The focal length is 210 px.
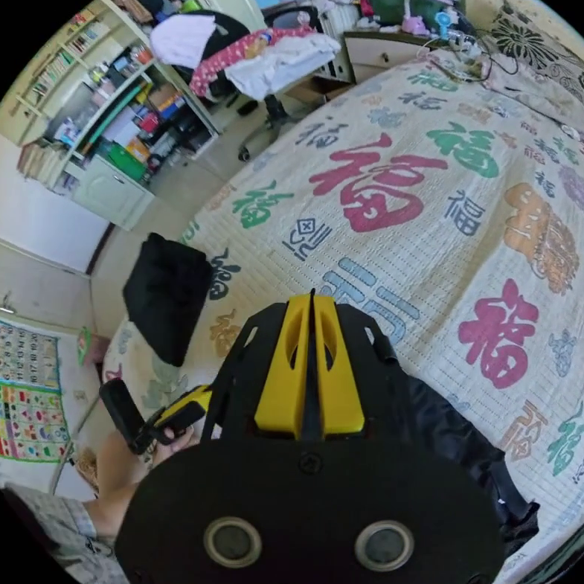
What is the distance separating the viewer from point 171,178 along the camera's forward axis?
144.3 cm

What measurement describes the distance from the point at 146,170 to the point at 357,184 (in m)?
2.124

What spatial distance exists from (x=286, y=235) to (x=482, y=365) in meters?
0.321

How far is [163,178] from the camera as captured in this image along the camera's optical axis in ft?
5.000

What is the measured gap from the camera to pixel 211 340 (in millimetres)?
315

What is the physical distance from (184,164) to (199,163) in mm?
242

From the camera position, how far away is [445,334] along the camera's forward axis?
0.644 ft

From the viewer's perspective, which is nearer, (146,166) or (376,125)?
(376,125)

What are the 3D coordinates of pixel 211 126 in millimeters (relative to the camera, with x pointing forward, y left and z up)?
(1280, 657, 1286)

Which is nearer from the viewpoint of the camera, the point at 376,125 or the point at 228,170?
the point at 376,125

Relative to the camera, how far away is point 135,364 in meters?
0.379

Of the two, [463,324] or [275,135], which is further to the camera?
[275,135]

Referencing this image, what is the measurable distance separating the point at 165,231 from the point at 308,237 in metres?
1.307

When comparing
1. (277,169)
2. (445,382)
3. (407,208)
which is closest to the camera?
(445,382)

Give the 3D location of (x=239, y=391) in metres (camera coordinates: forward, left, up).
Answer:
(0.067, 0.019, -0.035)

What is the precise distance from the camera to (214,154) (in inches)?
50.28

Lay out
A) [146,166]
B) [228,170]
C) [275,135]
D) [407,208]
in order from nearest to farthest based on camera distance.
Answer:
[407,208] → [275,135] → [228,170] → [146,166]

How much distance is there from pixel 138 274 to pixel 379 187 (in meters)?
0.476

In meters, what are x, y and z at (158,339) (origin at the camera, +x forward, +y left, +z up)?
(0.333, 0.247, -0.083)

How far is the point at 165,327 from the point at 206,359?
0.096 meters

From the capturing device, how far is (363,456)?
0.042m

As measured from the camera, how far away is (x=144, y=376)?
14.23 inches

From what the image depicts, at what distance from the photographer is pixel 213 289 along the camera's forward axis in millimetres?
338
